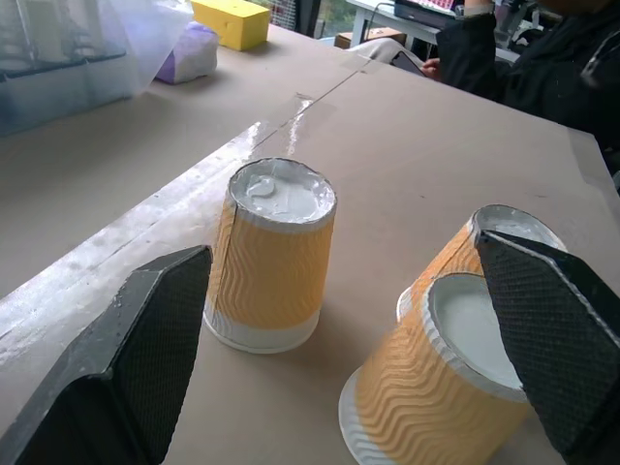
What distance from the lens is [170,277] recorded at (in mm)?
76

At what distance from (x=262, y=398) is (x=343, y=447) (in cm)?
4.4

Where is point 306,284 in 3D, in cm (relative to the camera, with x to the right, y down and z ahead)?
(-0.2, 2.4, 19.0)

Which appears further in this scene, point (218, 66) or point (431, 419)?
point (218, 66)

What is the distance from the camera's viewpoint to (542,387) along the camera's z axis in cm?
7.5

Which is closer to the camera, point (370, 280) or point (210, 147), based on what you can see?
point (370, 280)

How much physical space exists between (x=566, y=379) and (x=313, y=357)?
15.3cm

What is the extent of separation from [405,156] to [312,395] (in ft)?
0.97

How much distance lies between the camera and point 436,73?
33.88 inches

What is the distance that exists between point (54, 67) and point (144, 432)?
13.85 inches

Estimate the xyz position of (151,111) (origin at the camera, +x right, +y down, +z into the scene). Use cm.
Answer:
(-15.9, -12.4, 38.0)

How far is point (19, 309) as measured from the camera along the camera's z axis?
0.633 ft

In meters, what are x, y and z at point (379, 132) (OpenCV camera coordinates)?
(0.080, -0.120, 0.447)

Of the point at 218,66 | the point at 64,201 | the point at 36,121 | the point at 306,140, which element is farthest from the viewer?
the point at 218,66

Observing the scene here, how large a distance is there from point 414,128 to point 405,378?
0.40m

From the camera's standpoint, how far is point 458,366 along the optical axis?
0.12 meters

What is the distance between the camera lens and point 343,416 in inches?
7.15

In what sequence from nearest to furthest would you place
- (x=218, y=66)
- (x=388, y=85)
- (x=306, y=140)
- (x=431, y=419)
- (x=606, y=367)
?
(x=606, y=367) < (x=431, y=419) < (x=306, y=140) < (x=218, y=66) < (x=388, y=85)

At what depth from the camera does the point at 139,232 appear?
0.25 m

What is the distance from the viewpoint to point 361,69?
0.63 m

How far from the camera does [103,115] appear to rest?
14.05 inches

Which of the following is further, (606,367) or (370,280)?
(370,280)

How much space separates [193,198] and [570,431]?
27.0 centimetres
